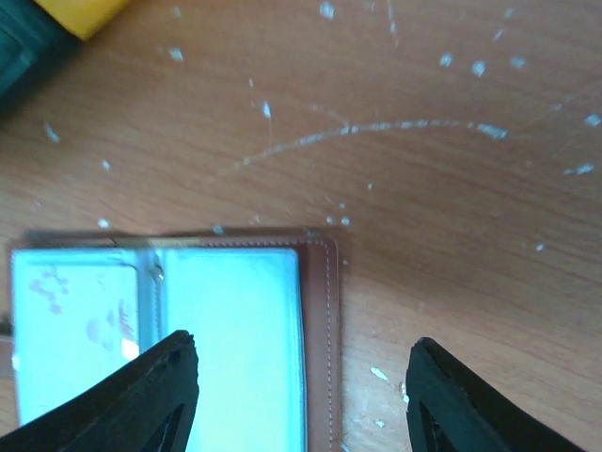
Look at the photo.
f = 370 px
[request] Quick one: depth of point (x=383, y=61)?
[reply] 146 mm
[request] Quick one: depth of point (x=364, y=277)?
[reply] 151 mm
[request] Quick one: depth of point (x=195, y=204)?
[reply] 163 mm
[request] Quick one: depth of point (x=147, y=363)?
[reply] 70 mm
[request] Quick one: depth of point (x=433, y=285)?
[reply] 146 mm
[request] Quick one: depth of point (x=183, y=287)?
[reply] 155 mm
